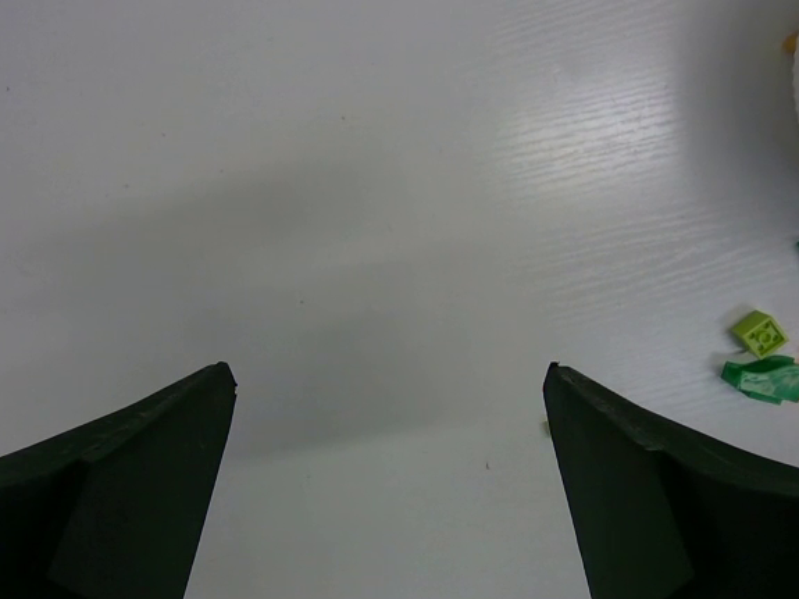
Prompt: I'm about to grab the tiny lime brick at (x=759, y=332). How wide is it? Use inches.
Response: 0.8 in

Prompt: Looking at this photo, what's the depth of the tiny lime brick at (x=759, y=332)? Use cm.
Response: 26.1 cm

